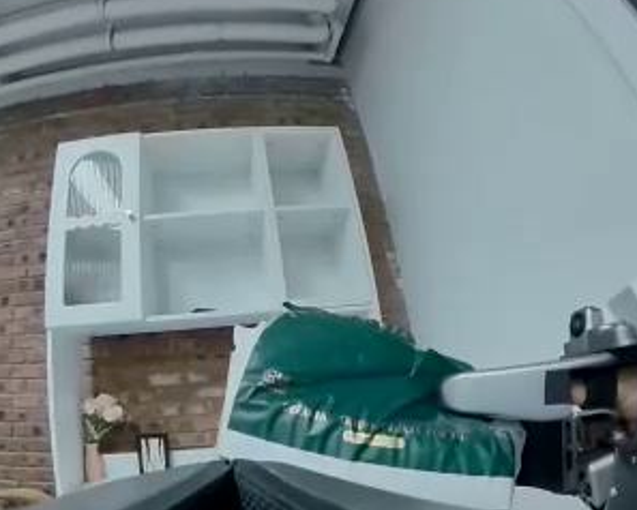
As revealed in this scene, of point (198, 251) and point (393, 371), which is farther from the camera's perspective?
point (198, 251)

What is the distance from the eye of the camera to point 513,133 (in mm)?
935

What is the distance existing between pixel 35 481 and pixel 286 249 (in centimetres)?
133.8

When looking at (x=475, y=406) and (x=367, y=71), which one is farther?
(x=367, y=71)

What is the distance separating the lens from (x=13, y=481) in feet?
2.221

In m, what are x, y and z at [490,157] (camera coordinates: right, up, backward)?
(0.545, 0.312, -1.024)

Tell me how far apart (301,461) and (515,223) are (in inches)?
40.15

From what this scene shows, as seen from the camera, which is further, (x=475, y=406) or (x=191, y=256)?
(x=191, y=256)

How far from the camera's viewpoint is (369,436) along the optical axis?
154 mm

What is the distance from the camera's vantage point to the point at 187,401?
100.8cm

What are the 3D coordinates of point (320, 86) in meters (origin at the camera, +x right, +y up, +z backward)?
(0.041, 0.911, -1.734)

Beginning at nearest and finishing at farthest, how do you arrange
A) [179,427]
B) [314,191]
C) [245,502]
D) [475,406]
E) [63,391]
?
[245,502], [475,406], [63,391], [179,427], [314,191]

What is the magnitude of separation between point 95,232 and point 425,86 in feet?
4.256

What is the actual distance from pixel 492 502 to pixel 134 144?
1177mm

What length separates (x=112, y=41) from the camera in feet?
3.765

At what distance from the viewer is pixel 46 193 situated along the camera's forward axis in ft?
3.607

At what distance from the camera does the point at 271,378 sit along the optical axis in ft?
0.581

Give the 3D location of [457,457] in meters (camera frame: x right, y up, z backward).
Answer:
(0.077, -0.099, -0.148)

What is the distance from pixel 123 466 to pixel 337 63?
86.41 inches

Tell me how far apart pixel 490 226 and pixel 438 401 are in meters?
0.988

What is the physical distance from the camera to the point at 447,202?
1.214 metres

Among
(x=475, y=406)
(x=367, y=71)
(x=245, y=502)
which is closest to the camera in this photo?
(x=245, y=502)

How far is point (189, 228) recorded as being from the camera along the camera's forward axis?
100.7cm
